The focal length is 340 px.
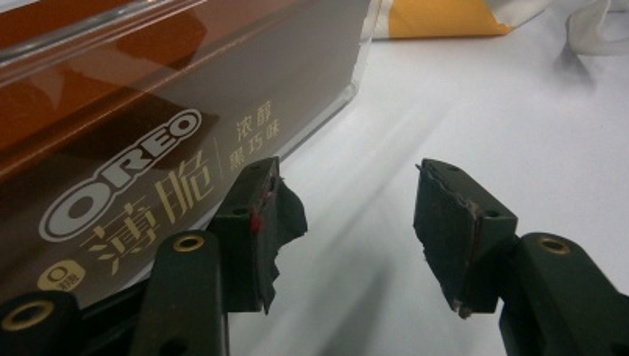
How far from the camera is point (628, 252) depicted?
134 millimetres

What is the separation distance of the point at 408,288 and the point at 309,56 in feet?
0.286

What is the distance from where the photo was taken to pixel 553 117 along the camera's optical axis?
0.178 meters

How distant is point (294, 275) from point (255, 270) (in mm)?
48

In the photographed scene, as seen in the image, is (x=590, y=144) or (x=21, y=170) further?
(x=590, y=144)

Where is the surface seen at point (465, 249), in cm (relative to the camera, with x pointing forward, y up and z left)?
(7.2, -1.5, -3.2)

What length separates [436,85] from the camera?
7.26 inches

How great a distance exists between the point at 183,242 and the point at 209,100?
3.9 cm

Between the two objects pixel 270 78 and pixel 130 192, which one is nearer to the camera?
pixel 130 192

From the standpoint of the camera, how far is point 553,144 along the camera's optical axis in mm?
167

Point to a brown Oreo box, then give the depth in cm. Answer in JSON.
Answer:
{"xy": [128, 167], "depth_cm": 7.7}

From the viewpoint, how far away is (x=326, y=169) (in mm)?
143

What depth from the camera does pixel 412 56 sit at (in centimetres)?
19.7

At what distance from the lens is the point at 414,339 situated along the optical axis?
0.107 meters

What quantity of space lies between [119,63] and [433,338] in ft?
0.372

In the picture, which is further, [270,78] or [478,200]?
[270,78]

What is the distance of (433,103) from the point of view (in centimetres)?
17.5

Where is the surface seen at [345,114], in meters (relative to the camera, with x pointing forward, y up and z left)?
(0.163, 0.031, -0.015)
